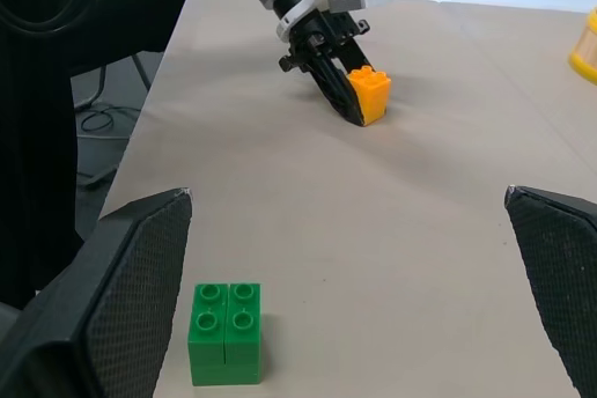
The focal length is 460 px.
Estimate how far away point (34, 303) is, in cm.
6.0
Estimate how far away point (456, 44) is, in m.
0.593
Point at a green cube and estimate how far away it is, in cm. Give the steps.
Location: (225, 331)
Opposite edges: (224, 283), (224, 384)
Apparent size = 384 - 283 = 101 px
Physical size ≈ 4.5 cm
Depth = focal length · physical size / apparent size = 460 · 4.5 / 101 = 20.5 cm
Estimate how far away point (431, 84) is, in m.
0.488
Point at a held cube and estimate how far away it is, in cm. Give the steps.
Location: (371, 95)
Opposite edges: (364, 66), (381, 117)
Apparent size = √((381 - 364)² + (117 - 66)²) = 54 px
Physical size ≈ 4.7 cm
Depth = focal length · physical size / apparent size = 460 · 4.7 / 54 = 40.0 cm
